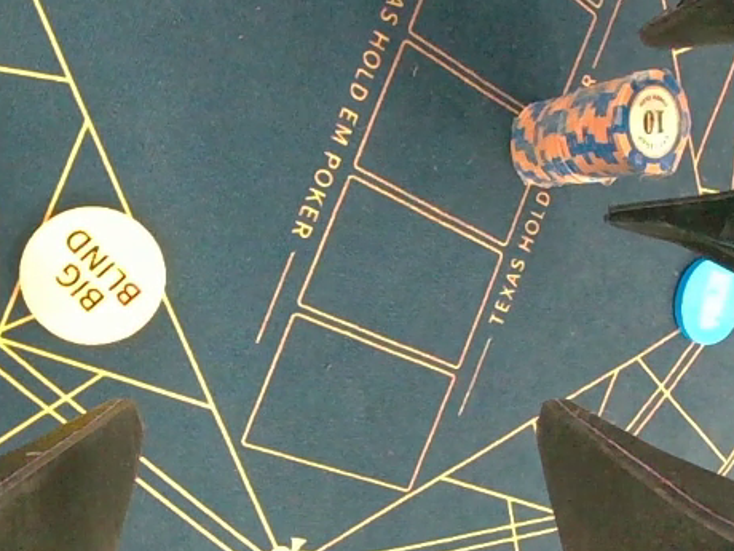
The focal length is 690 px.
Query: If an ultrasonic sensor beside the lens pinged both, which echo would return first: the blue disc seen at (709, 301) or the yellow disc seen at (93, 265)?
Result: the yellow disc
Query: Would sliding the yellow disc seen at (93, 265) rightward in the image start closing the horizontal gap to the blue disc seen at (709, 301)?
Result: yes
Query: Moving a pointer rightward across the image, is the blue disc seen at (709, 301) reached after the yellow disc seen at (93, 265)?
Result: yes
